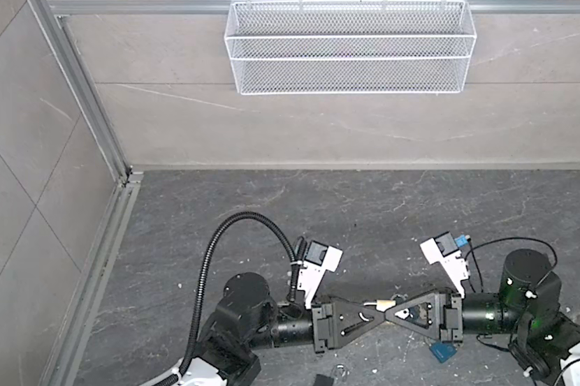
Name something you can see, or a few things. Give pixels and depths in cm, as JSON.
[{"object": "teal blue padlock", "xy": [441, 352], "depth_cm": 91.9}, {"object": "black padlock", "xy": [323, 384], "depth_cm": 89.1}, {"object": "white wire mesh basket", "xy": [265, 56], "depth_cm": 95.6}]
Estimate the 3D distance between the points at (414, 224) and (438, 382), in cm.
35.8
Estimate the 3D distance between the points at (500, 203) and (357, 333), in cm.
61.2
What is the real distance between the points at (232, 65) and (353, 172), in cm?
42.8
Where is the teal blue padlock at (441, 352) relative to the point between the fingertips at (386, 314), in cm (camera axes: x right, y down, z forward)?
11.8, 10.8, 19.9
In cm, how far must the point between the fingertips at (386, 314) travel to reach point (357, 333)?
5.1
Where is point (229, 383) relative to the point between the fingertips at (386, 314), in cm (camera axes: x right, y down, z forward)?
-19.8, 6.3, -10.4
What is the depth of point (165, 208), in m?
1.159
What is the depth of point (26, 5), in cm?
90.7
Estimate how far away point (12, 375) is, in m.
0.884
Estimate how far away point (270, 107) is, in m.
1.142
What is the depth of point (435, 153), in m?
1.244
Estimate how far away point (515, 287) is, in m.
0.633
